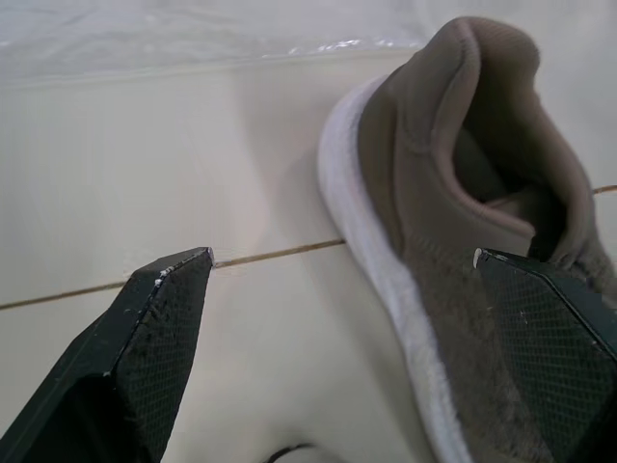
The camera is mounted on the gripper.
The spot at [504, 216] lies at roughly 12.3 centimetres from the camera.
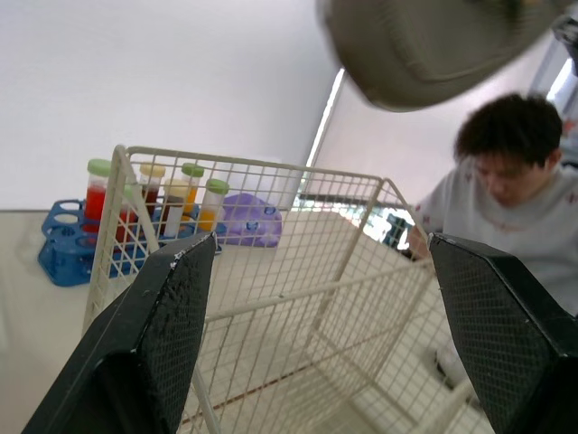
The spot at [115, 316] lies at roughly 6.1 centimetres from the camera.
